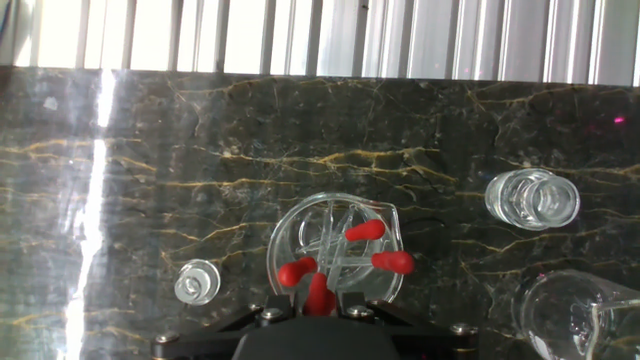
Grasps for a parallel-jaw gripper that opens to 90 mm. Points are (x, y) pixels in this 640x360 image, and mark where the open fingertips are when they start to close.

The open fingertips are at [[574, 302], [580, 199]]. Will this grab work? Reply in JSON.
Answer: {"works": false, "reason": "misses"}

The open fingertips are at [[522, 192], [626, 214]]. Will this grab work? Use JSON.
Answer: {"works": false, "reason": "finger_hits_object"}

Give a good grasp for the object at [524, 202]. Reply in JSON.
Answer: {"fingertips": [[524, 242], [534, 156]]}

